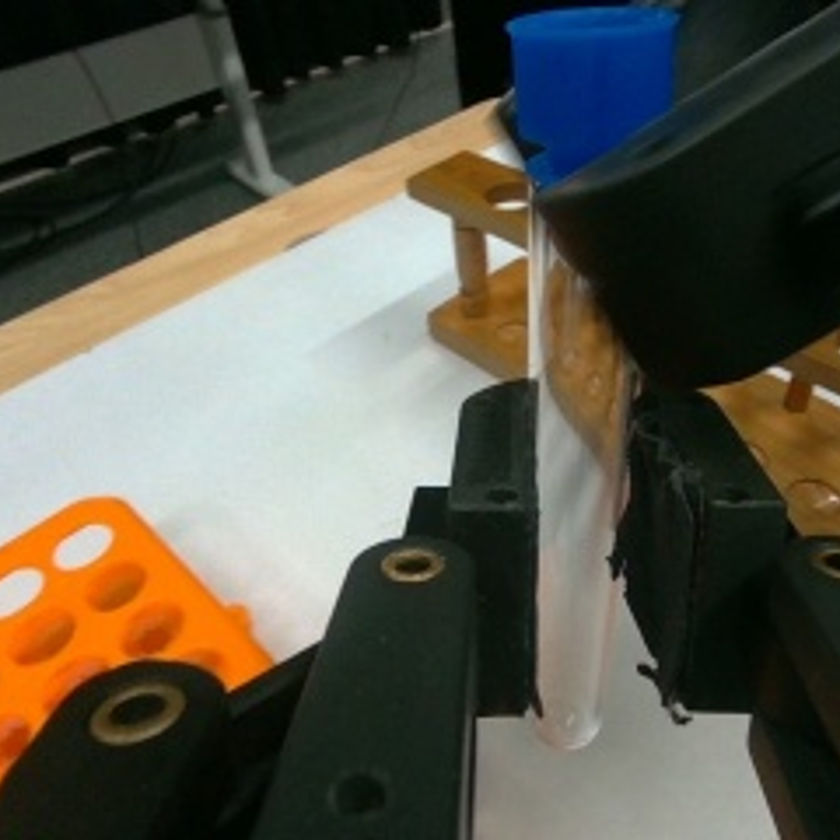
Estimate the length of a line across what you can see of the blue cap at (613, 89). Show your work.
True size ≈ 1.3 cm
Edges: (519, 99), (673, 83)
Size in the image = sqrt((673 - 519)^2 + (99 - 83)^2) = 155 px
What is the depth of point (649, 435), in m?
0.087
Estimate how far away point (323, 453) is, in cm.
32.6
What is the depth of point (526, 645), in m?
0.081
